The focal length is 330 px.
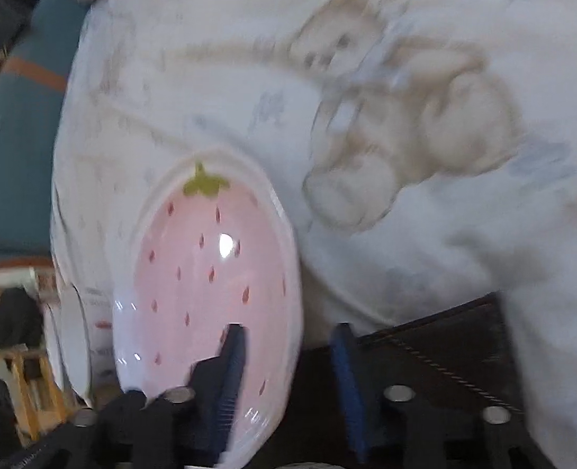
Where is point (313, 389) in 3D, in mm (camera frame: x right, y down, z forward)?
(12, 74, 144)

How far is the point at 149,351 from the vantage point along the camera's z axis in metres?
0.232

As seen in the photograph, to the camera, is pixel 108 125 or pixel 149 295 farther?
pixel 108 125

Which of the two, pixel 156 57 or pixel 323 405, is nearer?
pixel 323 405

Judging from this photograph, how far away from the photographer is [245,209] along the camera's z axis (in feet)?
0.595

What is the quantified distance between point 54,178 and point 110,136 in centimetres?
23.5

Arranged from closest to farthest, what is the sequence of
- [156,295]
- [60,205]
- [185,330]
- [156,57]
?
[185,330] → [156,295] → [156,57] → [60,205]

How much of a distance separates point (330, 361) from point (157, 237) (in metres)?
0.169

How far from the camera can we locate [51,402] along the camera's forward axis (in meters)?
1.396

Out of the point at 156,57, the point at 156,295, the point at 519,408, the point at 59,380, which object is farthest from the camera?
the point at 59,380

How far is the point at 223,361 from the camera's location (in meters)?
0.096

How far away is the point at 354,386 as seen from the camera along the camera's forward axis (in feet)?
0.277

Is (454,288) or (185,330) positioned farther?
(185,330)

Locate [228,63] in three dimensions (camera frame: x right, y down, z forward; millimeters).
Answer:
(-40, -116, 198)

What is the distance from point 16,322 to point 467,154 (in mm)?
2367

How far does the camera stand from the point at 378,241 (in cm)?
13.0

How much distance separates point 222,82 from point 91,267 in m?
0.279

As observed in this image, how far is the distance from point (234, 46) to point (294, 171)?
0.361 feet

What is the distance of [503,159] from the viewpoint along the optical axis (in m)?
0.094

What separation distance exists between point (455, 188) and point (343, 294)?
0.214ft

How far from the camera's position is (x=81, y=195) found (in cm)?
37.7

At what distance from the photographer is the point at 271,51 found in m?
0.173

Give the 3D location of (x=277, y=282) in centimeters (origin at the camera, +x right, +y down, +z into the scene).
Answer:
(-0.6, 2.4, 16.3)
